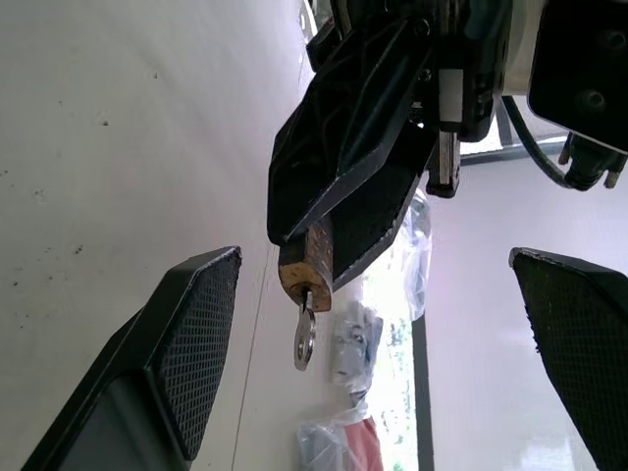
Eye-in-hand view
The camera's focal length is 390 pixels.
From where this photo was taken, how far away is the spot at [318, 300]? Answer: It's about 92 mm away.
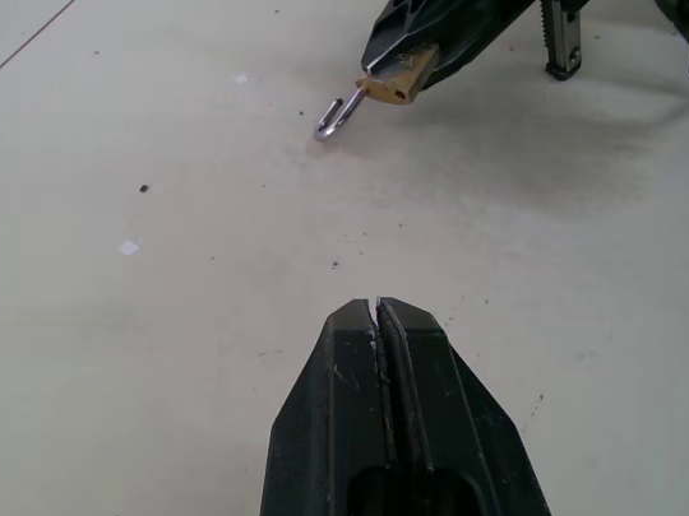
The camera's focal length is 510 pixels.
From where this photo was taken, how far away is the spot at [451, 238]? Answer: It's about 169 mm away.
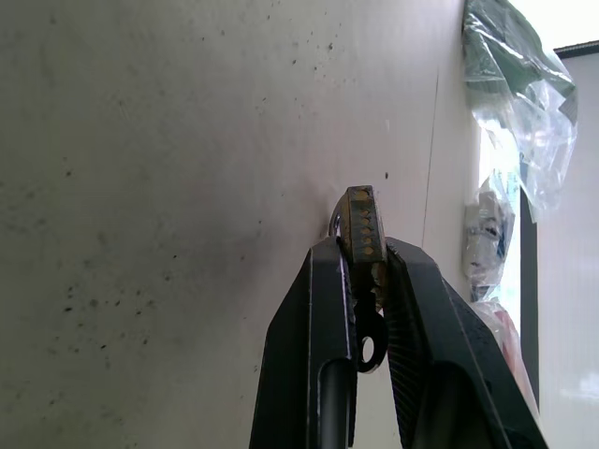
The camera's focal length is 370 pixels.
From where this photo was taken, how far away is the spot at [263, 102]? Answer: It's about 109 mm away.
